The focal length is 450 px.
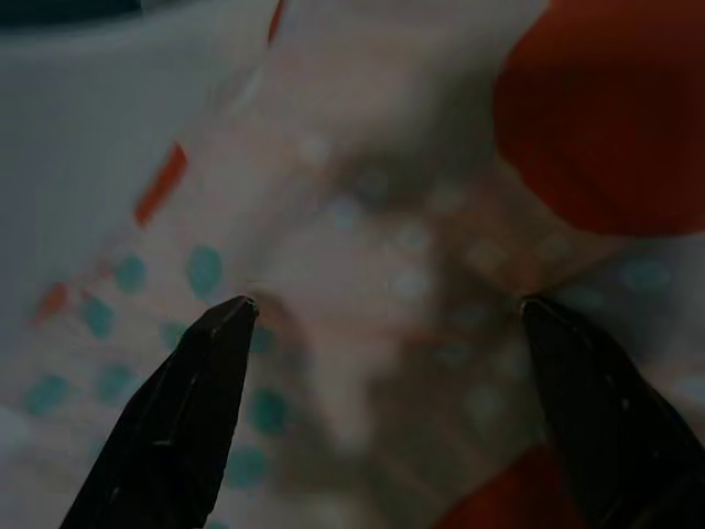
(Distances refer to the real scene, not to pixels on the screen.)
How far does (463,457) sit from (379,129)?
82mm

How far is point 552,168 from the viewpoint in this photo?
9.4 cm

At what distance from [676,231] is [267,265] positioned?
0.314 feet

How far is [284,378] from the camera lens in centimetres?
12.0

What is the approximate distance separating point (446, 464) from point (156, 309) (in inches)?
3.70

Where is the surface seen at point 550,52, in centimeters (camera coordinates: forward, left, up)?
(9.7, -4.2, 4.6)

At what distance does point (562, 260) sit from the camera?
9.7cm

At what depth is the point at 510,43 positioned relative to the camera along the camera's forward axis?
0.10 m

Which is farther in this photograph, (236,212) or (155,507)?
(236,212)

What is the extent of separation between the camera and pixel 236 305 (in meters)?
0.11

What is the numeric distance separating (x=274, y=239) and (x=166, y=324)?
4.2 cm

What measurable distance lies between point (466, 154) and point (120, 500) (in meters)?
0.09

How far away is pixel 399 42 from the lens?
0.10m

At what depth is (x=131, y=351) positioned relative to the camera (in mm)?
135

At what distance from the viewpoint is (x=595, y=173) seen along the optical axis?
90 mm

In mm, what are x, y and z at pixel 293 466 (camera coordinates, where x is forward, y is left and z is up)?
(127, 18, -57)

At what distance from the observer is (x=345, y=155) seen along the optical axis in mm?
108

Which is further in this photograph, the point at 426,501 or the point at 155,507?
the point at 426,501

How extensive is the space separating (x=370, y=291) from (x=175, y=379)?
0.05m

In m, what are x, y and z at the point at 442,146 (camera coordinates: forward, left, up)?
(0.101, -0.020, 0.027)
